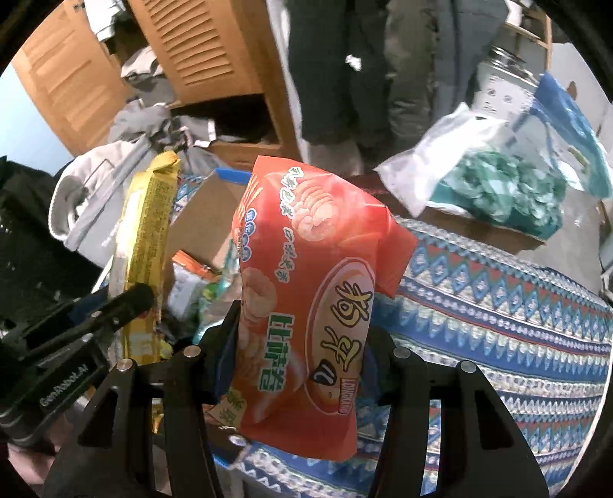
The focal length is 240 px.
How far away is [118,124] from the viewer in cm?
59.8

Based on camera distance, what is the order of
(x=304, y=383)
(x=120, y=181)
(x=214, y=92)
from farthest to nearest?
1. (x=214, y=92)
2. (x=120, y=181)
3. (x=304, y=383)

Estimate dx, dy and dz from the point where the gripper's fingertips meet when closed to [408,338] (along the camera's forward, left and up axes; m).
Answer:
(0.119, -0.134, -0.073)

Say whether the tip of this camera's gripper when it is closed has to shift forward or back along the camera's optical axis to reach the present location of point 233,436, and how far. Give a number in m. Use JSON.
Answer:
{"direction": "forward", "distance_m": 0.069}

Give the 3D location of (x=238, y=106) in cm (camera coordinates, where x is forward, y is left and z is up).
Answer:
(91.9, 26.6, 64.4)

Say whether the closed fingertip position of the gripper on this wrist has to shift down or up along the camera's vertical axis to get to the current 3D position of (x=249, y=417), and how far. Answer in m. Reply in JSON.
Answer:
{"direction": "down", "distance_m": 0.036}

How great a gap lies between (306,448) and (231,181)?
337 mm

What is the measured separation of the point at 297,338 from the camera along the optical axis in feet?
0.28

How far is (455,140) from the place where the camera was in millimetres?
338

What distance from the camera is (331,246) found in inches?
3.57

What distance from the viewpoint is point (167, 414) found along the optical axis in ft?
0.15

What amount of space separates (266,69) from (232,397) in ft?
2.33

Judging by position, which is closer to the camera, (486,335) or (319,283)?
(319,283)

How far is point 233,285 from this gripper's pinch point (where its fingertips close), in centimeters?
12.8

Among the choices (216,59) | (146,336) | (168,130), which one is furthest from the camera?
(168,130)

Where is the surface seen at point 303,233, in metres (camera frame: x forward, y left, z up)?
(0.094, -0.003, 0.006)

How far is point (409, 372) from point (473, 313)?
0.28 meters

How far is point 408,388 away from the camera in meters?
0.06

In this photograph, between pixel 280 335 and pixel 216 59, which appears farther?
pixel 216 59

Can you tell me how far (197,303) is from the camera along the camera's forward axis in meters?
0.28

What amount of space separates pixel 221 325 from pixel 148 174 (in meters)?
0.13

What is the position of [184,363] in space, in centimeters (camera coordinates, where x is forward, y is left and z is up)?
(6.7, 3.8, -3.9)

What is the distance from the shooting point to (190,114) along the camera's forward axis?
0.83 meters

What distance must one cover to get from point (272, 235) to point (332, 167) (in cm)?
69.5

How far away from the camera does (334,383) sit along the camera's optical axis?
0.271ft

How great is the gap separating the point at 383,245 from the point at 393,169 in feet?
1.38

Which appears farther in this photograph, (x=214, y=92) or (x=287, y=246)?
(x=214, y=92)
